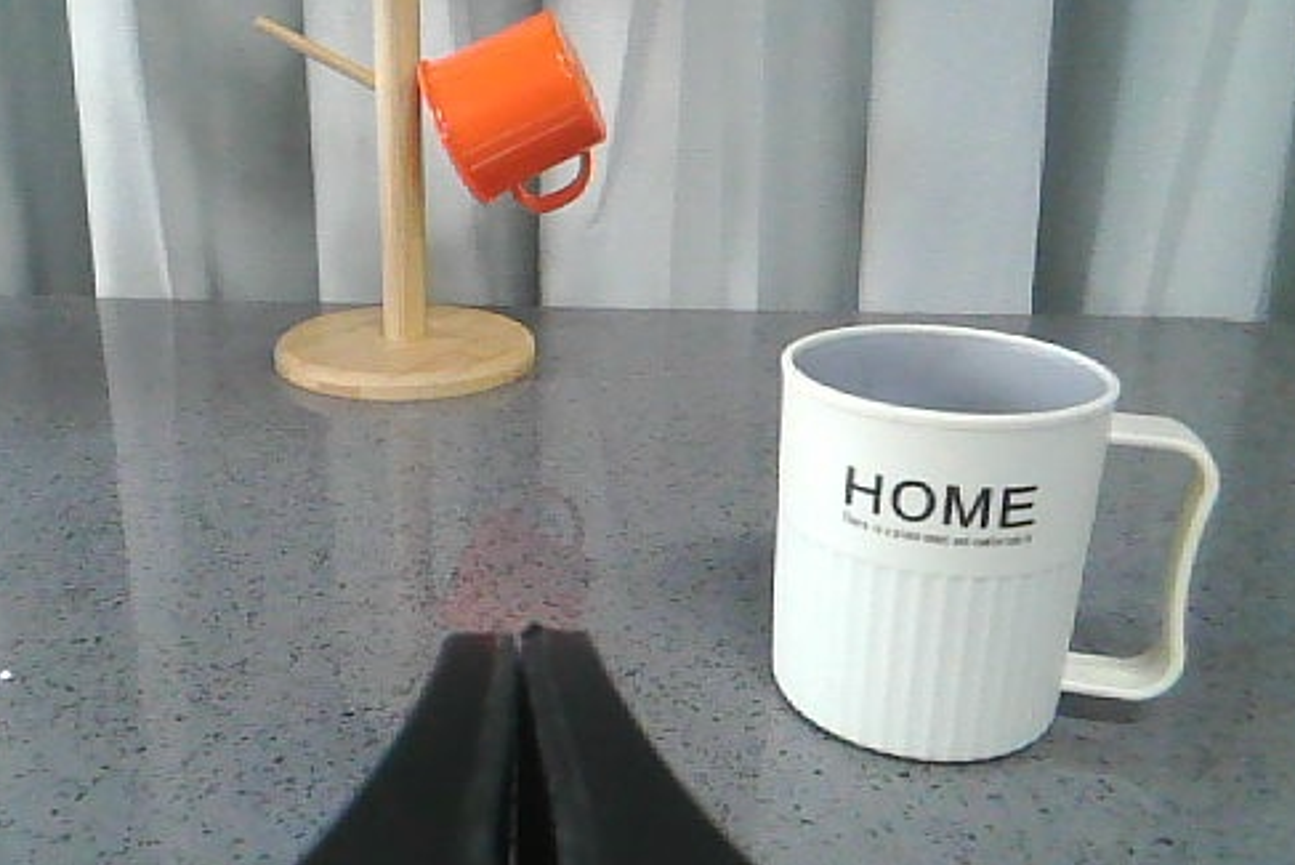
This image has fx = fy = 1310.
lens-to-cup located at 942,448 distance (cm)	30.8
the cup located at 942,448 measured width (cm)	10.4
